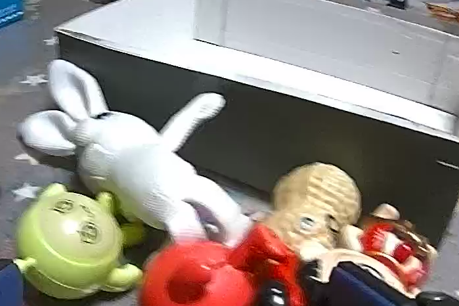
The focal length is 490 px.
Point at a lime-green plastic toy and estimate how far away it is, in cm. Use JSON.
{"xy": [73, 247], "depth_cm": 20.4}
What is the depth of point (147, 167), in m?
0.227
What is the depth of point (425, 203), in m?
0.229
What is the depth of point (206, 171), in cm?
30.8
